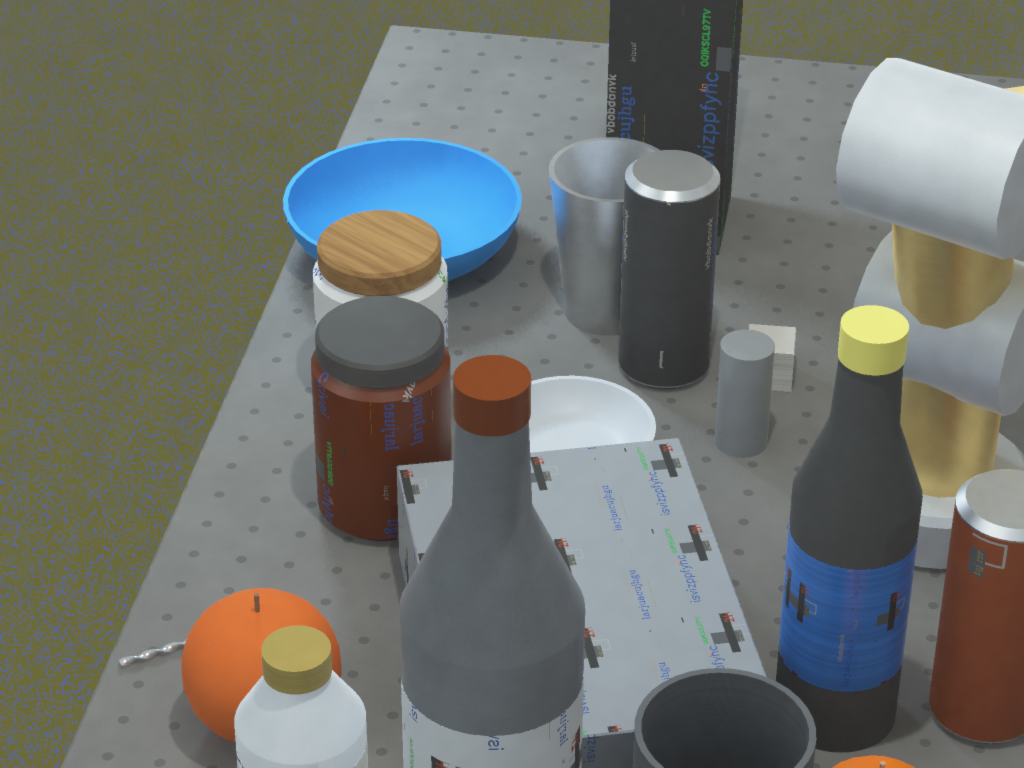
The camera is separated from point (531, 212) by 165 cm.
The distance between the lens and the bottle near (300, 708) is 111 cm.
From where the picture was taken, point (704, 85) is about 154 cm away.
Looking through the camera, the can near (668, 268) is about 144 cm away.
The photo places the jar near (377, 408) at a depth of 132 cm.
The can near (668, 268) lies at a distance from the bottle near (300, 708) of about 43 cm.
From the camera's viewpoint, the closer of point (568, 719) and point (133, 743) is point (568, 719).
The distance between the lens and point (621, 681) is 120 cm.
